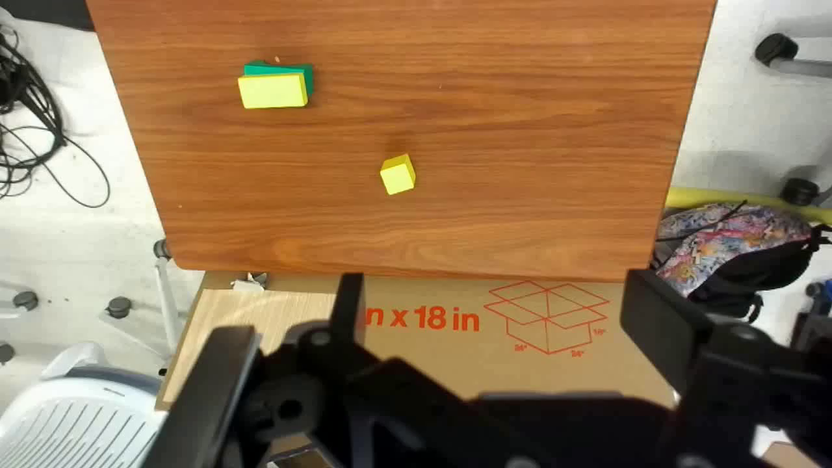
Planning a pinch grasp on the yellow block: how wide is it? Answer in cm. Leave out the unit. 2.9
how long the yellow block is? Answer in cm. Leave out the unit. 6.3
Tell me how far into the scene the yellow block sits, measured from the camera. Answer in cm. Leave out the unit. 45.1
